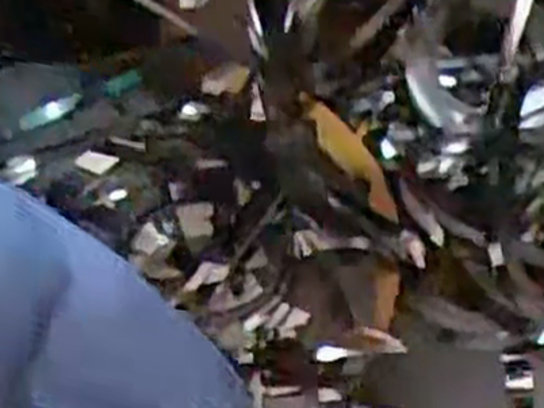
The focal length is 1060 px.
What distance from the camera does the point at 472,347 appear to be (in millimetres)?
836

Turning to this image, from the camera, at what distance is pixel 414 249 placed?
2.795 feet

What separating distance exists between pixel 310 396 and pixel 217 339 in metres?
0.079

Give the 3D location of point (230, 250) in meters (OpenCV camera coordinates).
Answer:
(-0.032, 0.036, 0.809)

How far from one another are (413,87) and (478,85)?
0.070 meters

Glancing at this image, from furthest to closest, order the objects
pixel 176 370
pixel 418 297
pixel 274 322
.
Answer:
pixel 418 297, pixel 274 322, pixel 176 370

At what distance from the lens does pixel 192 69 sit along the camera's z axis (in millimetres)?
1049

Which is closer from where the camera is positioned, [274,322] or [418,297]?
[274,322]

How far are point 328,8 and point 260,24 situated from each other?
0.167 feet

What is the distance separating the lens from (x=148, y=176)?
80.7cm

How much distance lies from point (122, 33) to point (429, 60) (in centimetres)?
28.7

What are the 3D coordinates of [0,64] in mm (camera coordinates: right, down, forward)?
(-274, -142, 1054)

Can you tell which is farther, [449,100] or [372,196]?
[449,100]

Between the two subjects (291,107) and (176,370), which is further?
(291,107)

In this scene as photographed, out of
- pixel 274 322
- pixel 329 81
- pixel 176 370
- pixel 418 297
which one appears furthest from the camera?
pixel 329 81

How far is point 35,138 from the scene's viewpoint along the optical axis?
34.49 inches

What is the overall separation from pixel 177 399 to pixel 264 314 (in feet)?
0.364

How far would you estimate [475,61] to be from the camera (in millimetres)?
977

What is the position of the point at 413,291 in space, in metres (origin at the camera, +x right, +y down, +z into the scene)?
(0.113, 0.070, 0.860)

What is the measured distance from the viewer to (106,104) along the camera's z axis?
868 millimetres

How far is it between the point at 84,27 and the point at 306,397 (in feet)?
1.491

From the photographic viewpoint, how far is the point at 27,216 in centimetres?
70.3

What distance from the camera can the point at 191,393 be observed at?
2.298ft
